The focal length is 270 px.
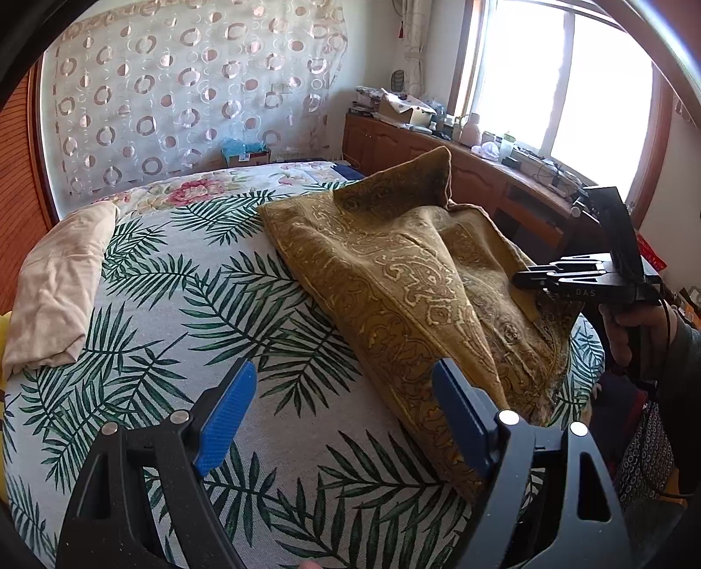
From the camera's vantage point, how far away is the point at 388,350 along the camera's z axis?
0.533 feet

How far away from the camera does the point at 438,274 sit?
18.2cm

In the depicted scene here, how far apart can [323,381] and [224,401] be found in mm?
103

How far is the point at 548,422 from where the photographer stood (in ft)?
0.516

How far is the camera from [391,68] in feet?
5.579

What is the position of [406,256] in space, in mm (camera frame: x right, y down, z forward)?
(48, -29, 199)

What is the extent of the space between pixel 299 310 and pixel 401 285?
89 mm

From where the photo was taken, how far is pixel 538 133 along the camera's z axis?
3.653 ft

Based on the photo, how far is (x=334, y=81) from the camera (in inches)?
63.79

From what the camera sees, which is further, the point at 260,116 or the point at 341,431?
the point at 260,116

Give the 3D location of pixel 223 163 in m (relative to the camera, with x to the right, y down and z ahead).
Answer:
(-0.869, -0.951, 1.675)

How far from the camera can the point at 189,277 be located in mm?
232

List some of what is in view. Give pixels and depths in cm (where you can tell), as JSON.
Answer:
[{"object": "palm-leaf bedspread", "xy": [210, 307], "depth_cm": 21.2}, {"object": "folded beige garment", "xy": [57, 280]}]

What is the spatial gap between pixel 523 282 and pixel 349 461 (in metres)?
0.247

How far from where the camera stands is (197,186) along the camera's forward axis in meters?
1.024

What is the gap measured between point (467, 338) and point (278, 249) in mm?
193

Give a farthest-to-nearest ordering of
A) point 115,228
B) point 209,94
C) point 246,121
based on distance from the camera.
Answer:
point 246,121, point 209,94, point 115,228

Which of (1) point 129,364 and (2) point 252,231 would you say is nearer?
(1) point 129,364
